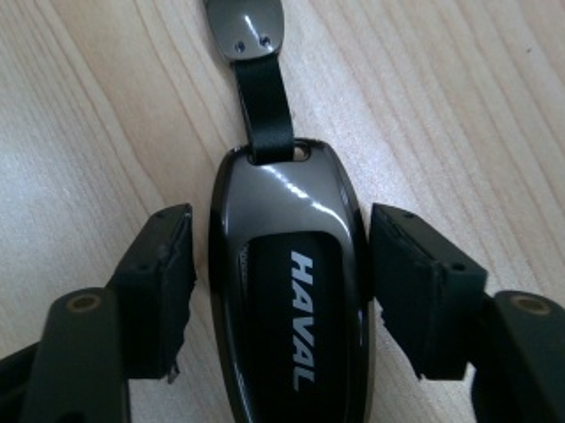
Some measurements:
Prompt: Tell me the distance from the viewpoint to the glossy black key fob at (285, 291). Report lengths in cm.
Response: 8.7

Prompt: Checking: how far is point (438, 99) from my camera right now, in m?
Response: 0.113

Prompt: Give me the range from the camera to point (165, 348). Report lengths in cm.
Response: 7.0

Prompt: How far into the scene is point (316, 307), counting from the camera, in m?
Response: 0.087

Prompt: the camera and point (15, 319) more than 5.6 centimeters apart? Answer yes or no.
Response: Yes.

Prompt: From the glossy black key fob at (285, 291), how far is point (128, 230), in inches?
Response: 2.0

